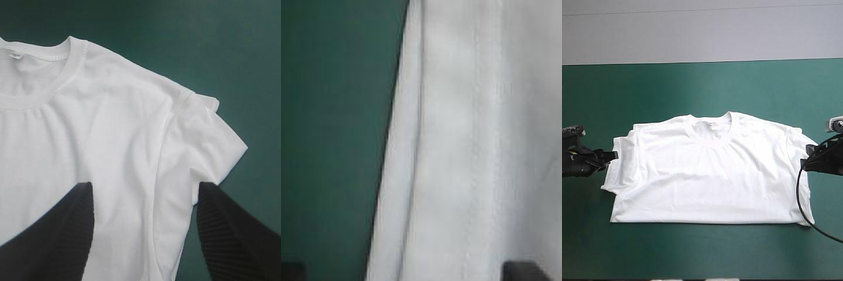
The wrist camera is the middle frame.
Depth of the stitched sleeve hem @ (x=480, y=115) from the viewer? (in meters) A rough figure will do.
0.18 meters

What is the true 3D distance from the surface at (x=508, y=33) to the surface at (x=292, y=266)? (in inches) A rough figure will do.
4 inches

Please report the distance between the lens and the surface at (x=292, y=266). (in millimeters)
113 millimeters

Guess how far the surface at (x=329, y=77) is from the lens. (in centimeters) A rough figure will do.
17 centimeters

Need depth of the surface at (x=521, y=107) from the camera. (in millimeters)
187 millimeters

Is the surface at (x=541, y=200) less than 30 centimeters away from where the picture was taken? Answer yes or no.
yes

